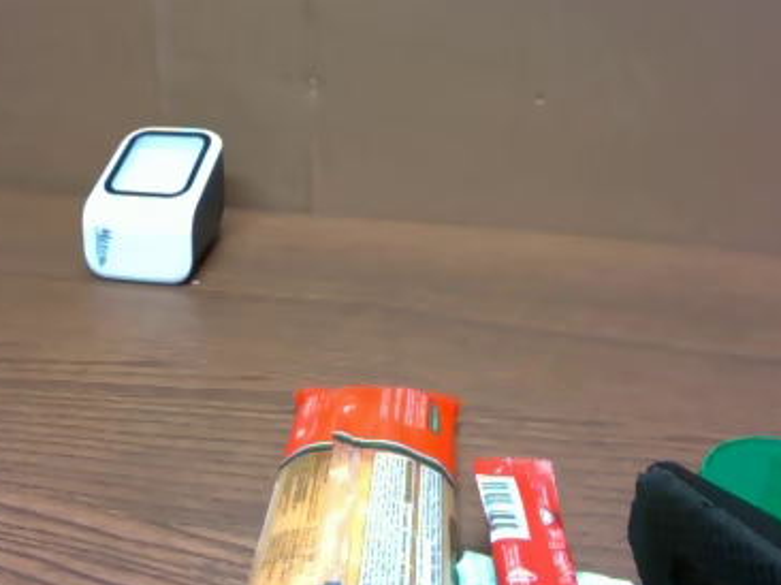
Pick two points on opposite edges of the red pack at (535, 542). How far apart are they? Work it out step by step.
Actual size ≈ 2.8 cm
Opposite edges: (493, 551), (564, 536)
Size in pixels = √((564 − 493)² + (551 − 536)²) = 73 px
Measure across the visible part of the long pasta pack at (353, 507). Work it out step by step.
Actual size ≈ 7.9 cm
Opposite edges: (269, 507), (455, 507)
Size in pixels = 455 − 269 = 186 px
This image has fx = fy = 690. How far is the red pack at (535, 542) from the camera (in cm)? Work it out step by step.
Depth = focal length × actual size / size in pixels = 690 × 2.8 / 73 = 26.5 cm
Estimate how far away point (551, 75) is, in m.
0.554
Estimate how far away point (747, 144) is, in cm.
53.6
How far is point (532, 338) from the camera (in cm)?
45.7
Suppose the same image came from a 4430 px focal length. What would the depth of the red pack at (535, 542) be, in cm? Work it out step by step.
Depth = focal length × actual size / size in pixels = 4430 × 2.8 / 73 = 169.9 cm
